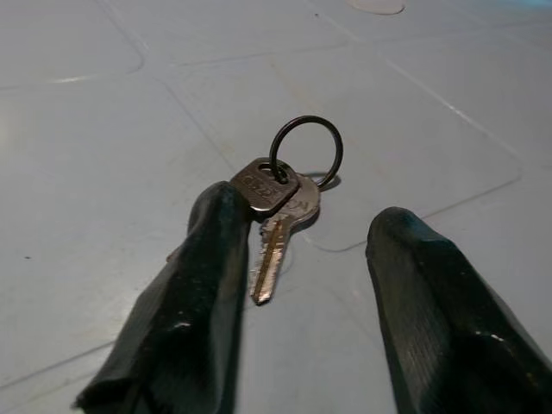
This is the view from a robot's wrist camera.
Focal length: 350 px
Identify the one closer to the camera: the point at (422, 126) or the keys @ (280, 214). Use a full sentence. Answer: Between the point at (422, 126) and the keys @ (280, 214), the one closer to the camera is the keys @ (280, 214).
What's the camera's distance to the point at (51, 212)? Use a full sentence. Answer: From where the picture was taken, the point at (51, 212) is about 9.9 cm away.
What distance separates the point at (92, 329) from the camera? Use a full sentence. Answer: Seen from the camera, the point at (92, 329) lies at a depth of 8.1 cm.
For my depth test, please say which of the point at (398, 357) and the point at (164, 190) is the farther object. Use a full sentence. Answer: Ranking the point at (398, 357) and the point at (164, 190) by depth, the farther comes out as the point at (164, 190).
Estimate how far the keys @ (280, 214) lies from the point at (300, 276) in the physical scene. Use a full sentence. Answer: The real-world distance between the point at (300, 276) and the keys @ (280, 214) is approximately 2.4 cm.
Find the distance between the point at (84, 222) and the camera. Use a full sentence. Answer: The estimated depth of the point at (84, 222) from the camera is 9.8 cm.
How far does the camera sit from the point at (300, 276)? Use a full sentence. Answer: Measured from the camera, the point at (300, 276) is 9.6 cm away.
